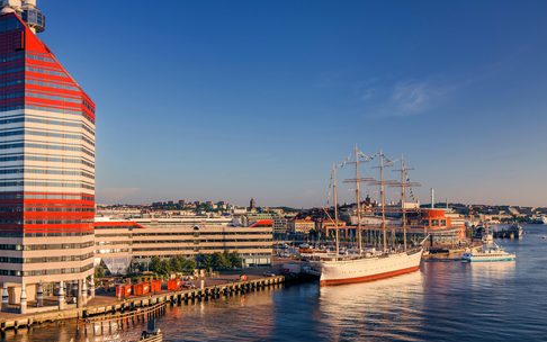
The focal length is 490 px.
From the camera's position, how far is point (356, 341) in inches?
3090

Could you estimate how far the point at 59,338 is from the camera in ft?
255

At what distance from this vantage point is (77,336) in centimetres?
7846

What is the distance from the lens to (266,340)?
79.3 metres

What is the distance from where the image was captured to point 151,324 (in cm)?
7443

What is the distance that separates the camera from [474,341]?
78.7m

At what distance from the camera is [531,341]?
79.5m
